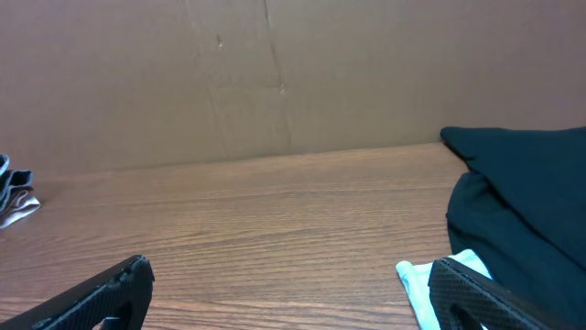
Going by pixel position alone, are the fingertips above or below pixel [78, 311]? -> above
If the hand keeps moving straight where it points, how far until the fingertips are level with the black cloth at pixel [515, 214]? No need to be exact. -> around 23cm
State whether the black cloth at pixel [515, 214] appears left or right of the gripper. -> right
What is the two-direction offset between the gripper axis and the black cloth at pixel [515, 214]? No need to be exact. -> 27cm to the right, 13cm down
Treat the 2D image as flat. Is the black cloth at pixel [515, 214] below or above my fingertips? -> above
